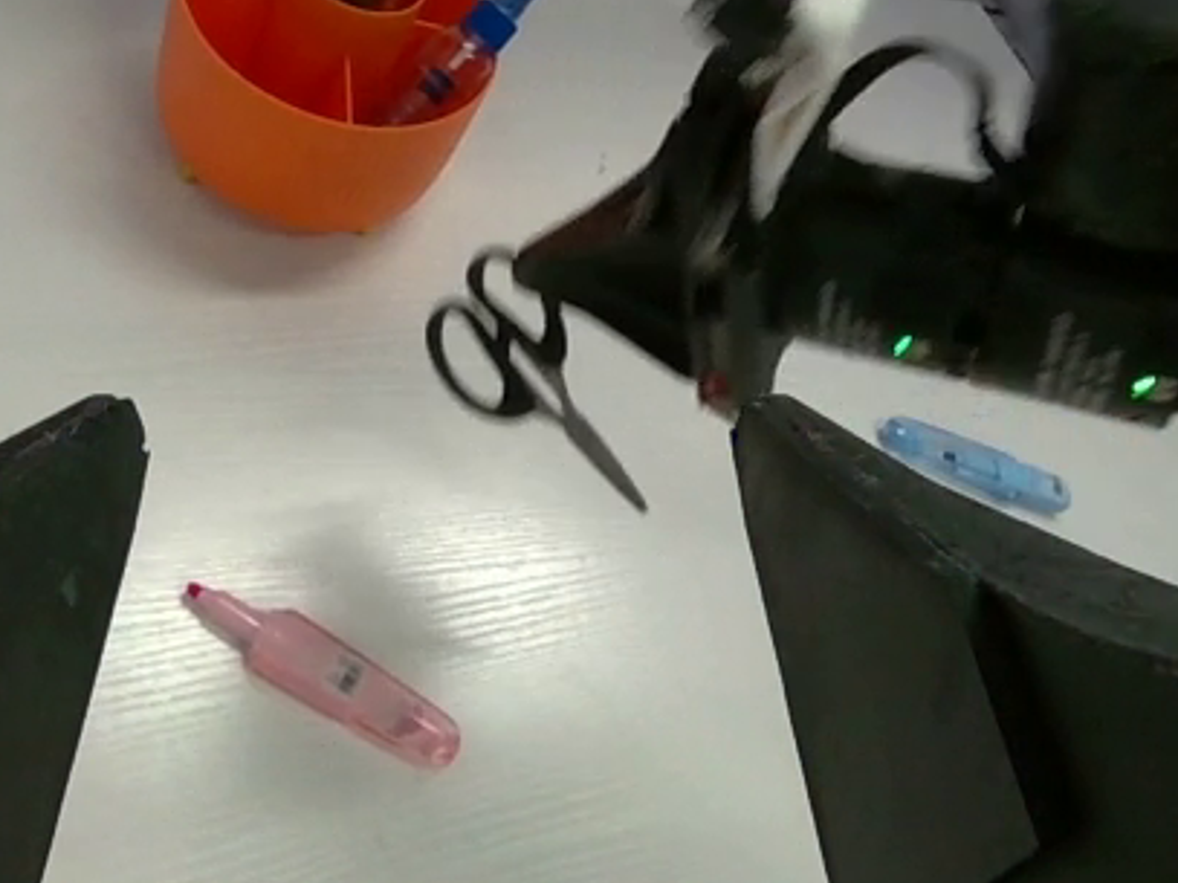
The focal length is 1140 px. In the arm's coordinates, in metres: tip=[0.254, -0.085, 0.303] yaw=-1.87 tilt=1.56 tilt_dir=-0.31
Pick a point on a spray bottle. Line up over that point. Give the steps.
Spray bottle: at (487, 33)
Going straight down, the gripper lands at: (143, 869)
Offset right in the image ~ 0.080 m
Offset up in the image ~ 0.326 m
Image right, in the arm's axes = (cos(yaw), sin(yaw)) = (cos(-1.87), sin(-1.87)) = (-0.295, -0.956)
Image up, in the arm's axes = (-sin(yaw), cos(yaw)) = (0.956, -0.295)
Move = offset right * image right + offset up * image up = 0.080 * (-0.295, -0.956) + 0.326 * (0.956, -0.295) = (0.288, -0.173) m
Target = tip + move = (0.254, -0.085) + (0.288, -0.173) = (0.542, -0.258) m
Length of the move = sqrt(0.288**2 + (-0.173)**2) = 0.336 m
Already lined up (within 0.02 m)? 0.336 >= 0.02, so no
